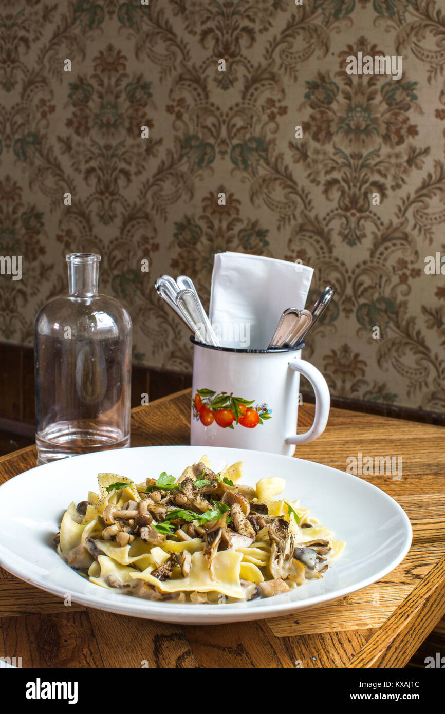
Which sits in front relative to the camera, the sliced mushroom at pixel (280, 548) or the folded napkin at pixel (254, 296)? The sliced mushroom
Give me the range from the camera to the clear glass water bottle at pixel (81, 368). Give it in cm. About 89.9 centimeters
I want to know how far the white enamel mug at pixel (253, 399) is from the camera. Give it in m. About 0.881 meters
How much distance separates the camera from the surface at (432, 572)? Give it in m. About 0.733 meters
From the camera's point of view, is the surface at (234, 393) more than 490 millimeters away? Yes
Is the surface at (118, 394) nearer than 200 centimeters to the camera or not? Yes
